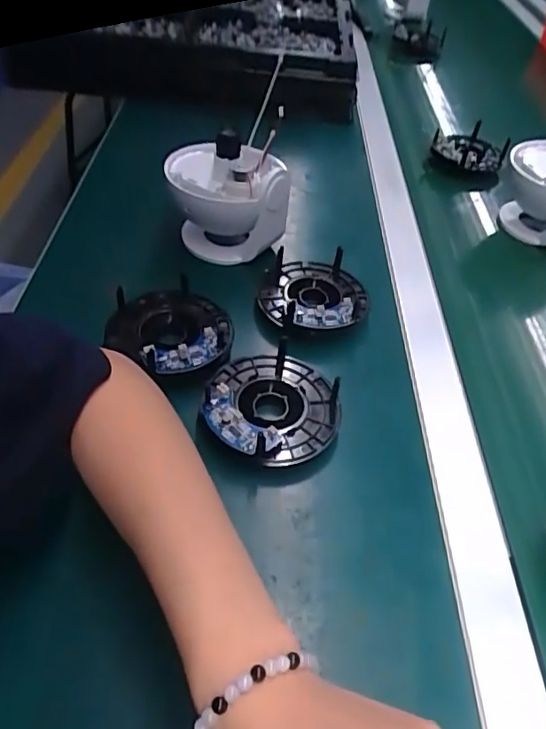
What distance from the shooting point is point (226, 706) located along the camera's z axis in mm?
198

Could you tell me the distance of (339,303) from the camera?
0.484m

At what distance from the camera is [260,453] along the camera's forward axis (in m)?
0.376

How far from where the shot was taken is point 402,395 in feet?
1.532

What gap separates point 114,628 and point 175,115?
697 mm

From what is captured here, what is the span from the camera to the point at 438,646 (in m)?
0.328

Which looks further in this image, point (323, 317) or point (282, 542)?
point (323, 317)

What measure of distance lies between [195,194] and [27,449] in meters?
0.302

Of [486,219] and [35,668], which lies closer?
[35,668]

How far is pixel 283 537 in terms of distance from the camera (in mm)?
360

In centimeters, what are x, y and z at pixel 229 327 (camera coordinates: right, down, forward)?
(-3.7, -3.1, 46.2)

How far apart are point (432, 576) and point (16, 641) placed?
9.82 inches

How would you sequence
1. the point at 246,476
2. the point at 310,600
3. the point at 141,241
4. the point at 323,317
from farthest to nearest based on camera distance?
the point at 141,241 > the point at 323,317 > the point at 246,476 > the point at 310,600

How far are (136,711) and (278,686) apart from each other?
0.135 m

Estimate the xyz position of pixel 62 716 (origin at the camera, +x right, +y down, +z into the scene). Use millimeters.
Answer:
(-113, 189, 295)

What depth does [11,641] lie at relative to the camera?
0.962 ft

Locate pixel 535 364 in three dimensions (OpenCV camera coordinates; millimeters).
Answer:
(229, 0, 479)

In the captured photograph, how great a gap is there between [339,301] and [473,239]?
0.290 m

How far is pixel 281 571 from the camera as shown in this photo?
346 mm

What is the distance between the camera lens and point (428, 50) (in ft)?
3.857

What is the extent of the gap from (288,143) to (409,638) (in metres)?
0.498

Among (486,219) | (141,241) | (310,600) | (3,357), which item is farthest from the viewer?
(141,241)

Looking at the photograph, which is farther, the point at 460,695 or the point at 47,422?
the point at 460,695
